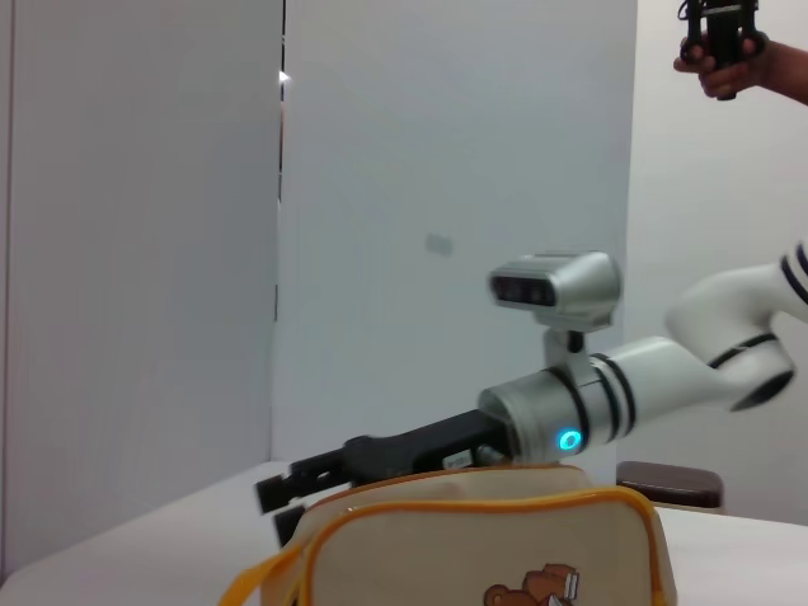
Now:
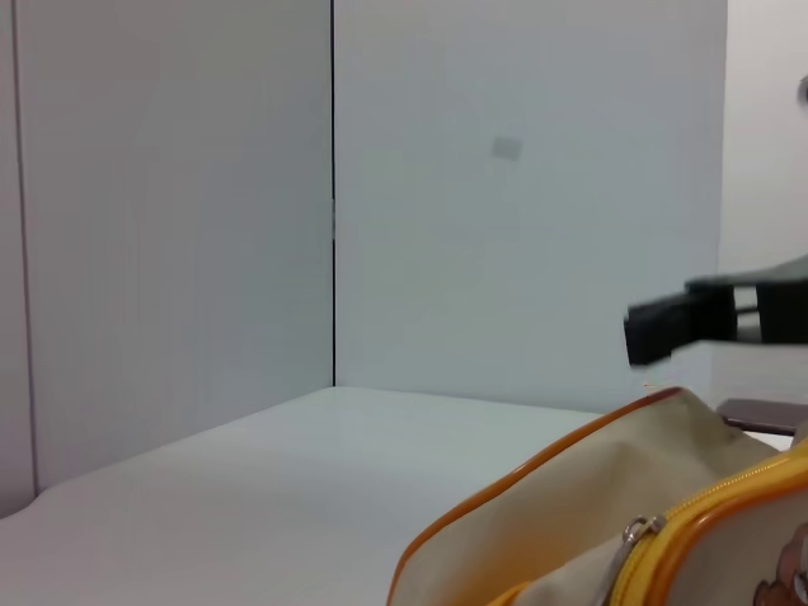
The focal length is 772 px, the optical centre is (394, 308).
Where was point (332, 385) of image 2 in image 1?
[267, 459]
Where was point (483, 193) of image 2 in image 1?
[417, 284]
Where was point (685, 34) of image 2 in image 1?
[594, 157]
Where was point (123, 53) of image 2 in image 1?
[100, 159]
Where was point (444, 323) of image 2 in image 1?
[378, 402]
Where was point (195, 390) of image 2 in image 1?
[147, 471]
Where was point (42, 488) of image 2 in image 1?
[8, 573]
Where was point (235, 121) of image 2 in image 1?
[193, 215]
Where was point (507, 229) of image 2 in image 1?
[438, 317]
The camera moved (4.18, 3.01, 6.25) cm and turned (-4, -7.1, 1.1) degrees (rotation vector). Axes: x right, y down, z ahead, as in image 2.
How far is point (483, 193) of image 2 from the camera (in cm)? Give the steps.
In image 1: (417, 284)
Lens distortion: small
Without the rotation = (417, 284) rotated by (4, 7.1, -1.1) degrees = (513, 228)
Parallax in y = 228 - 193 = 35 px
Pixels from centre = 228 - 308 = -80 px
Depth = (focal length * move down - pixels from centre * move ahead) / parallax = (772 * 3.01 - (-80) * 6.25) / 35 = (2323.72 - (-500)) / 35 = 2823.72 / 35 = 80.7 cm
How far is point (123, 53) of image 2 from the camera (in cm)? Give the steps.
In image 1: (100, 159)
Lens distortion: small
Without the rotation = (100, 159) rotated by (4, 7.1, -1.1) degrees = (198, 114)
Parallax in x = 198 - 123 = 75 px
Pixels from centre = 198 - 394 = -196 px
Depth = (focal length * move right - pixels from centre * move ahead) / parallax = (772 * 4.18 - (-196) * 6.25) / 75 = (3226.96 - (-1225)) / 75 = 4451.96 / 75 = 59.4 cm
